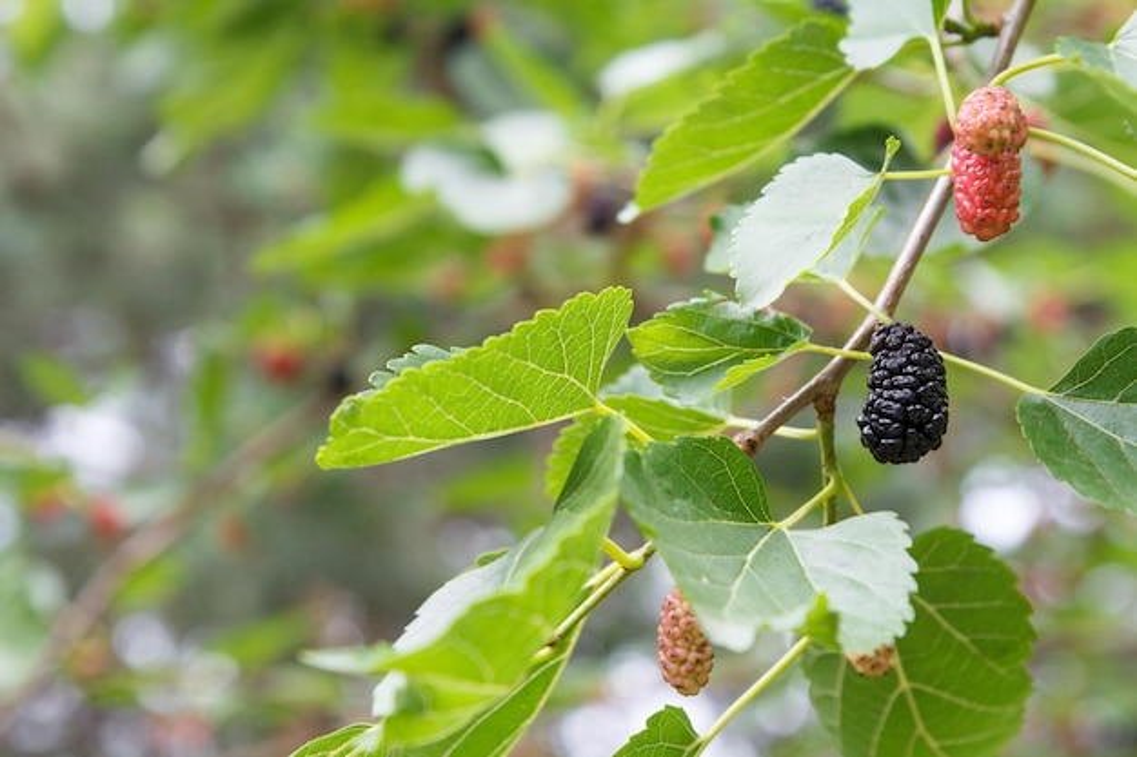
the young green leaf at column 502, row 612 depth (from camera):
26.9 cm
depth at the black ripe mulberry at column 903, row 396:
32.3 cm
the mulberry fruit cluster at column 988, row 162 distance to camera:
32.0 cm
the pink unripe mulberry at column 683, row 647 depth (from camera):
31.2 cm
shallower of pixel column 823, row 37 and pixel column 485, row 394:
Pixel column 485, row 394
depth reading for pixel column 721, row 324:
34.3 cm
lens-to-pixel column 999, row 589 distance:
37.1 cm
